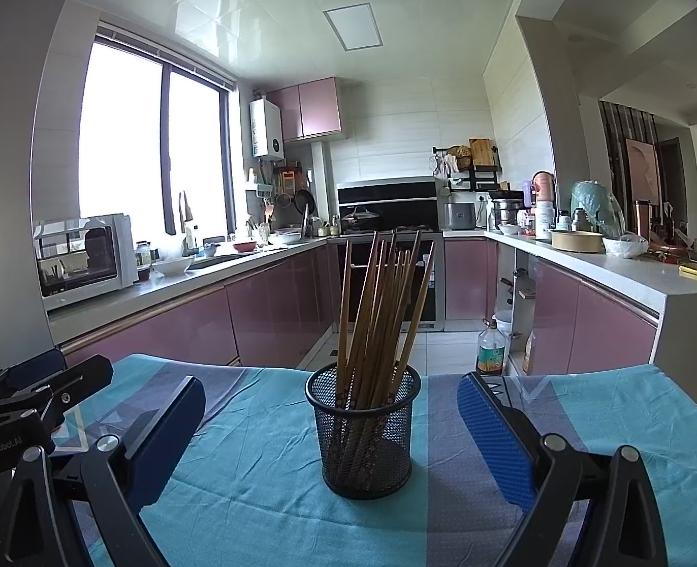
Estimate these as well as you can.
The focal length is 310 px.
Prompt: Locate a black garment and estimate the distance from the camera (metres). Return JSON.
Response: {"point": null, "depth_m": null}

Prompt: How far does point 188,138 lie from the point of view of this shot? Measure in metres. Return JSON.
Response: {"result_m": 1.87}

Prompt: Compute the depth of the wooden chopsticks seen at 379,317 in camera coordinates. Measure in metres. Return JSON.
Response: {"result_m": 0.28}

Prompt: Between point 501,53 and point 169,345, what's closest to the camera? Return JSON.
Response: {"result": "point 169,345"}

